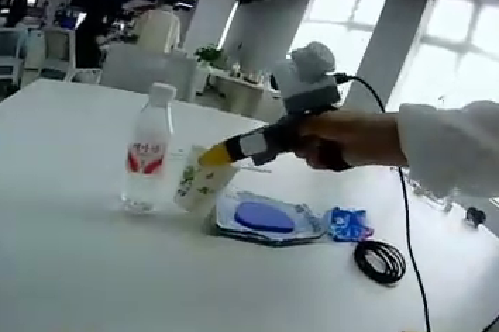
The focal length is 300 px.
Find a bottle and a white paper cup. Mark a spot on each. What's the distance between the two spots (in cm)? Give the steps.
Bottle: pixel (145, 163), depth ~ 35.5 cm
White paper cup: pixel (202, 184), depth ~ 37.8 cm
Offset in the image plane ~ 7.4 cm
Depth offset = 37.8 - 35.5 = 2.3 cm
Straight-line distance = sqrt(offset in the image plane**2 + depth offset**2) = sqrt(7.4**2 + 2.3**2) = 7.7 cm
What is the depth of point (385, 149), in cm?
29.3
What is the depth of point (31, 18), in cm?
213.3
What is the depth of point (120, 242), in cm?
33.1
